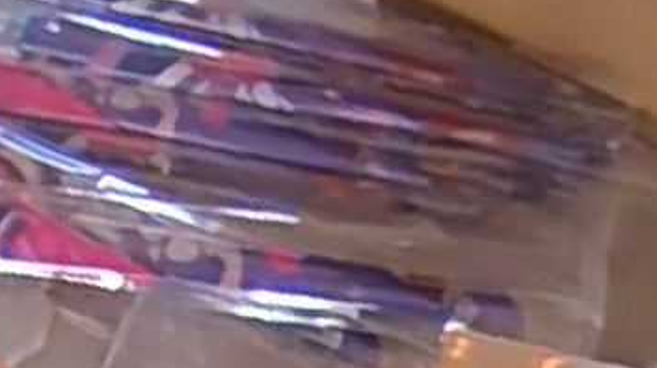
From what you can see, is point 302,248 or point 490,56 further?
point 490,56

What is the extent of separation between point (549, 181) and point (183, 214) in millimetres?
299

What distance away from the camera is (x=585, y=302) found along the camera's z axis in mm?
1111

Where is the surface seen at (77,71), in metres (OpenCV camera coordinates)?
(-0.214, -0.096, 1.265)

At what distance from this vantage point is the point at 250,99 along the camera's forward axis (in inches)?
48.78

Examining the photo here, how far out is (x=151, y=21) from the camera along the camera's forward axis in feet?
4.260

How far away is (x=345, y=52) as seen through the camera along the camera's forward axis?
126.4 centimetres

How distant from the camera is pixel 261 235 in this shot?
1172 millimetres

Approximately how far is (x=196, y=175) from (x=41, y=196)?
0.125m

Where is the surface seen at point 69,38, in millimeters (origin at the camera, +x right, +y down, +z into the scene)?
(-226, -127, 1296)

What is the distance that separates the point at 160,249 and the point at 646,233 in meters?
0.386

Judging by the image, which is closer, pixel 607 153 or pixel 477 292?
pixel 477 292

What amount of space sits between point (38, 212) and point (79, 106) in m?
0.109

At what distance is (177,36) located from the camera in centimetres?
128.2

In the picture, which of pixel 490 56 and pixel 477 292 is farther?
pixel 490 56

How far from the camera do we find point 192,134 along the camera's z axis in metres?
1.229

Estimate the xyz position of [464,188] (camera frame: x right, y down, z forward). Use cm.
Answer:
(11.0, 0.4, 120.7)

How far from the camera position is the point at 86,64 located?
126.8 centimetres

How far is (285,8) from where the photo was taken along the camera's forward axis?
126.9 centimetres

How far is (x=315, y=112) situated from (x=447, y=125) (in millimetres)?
111

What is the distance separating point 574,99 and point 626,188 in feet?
0.301
